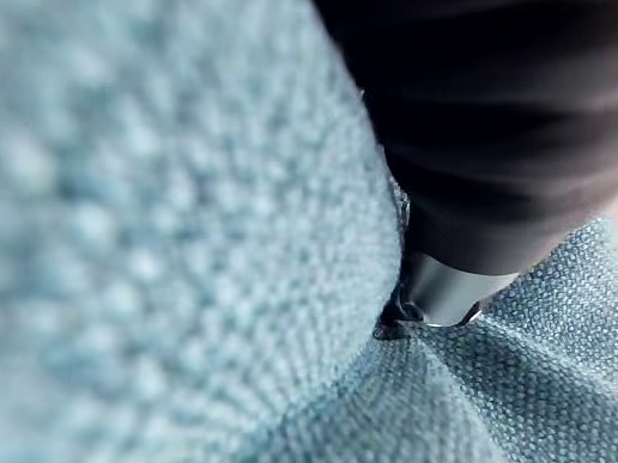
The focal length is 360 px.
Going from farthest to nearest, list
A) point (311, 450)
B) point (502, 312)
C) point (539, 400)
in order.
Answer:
point (502, 312)
point (539, 400)
point (311, 450)

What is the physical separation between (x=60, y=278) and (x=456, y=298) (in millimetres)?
74

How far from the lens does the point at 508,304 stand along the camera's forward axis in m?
0.10

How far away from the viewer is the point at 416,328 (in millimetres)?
90

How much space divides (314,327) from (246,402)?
0.02m

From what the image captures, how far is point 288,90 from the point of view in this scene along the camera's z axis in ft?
0.17

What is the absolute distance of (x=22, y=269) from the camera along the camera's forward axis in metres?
0.04

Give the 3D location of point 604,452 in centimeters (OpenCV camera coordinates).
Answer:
(6.5, 4.8, 7.9)

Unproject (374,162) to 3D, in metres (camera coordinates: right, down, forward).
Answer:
(0.012, -0.012, 0.065)

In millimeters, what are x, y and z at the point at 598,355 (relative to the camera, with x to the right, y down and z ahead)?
(79, 34, 100)

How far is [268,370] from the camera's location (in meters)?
0.06

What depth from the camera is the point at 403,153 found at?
7.0 centimetres

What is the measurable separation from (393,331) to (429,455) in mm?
27

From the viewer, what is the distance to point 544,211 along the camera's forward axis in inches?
2.62

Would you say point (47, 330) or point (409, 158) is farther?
point (409, 158)

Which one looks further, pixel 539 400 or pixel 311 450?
pixel 539 400

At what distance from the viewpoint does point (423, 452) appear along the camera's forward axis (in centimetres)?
6.6

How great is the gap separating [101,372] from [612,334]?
0.412 ft

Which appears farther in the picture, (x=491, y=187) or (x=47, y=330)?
(x=491, y=187)

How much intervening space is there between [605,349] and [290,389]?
3.59 inches

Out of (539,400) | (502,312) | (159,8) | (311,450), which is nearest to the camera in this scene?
(159,8)

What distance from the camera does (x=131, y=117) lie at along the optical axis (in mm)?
42
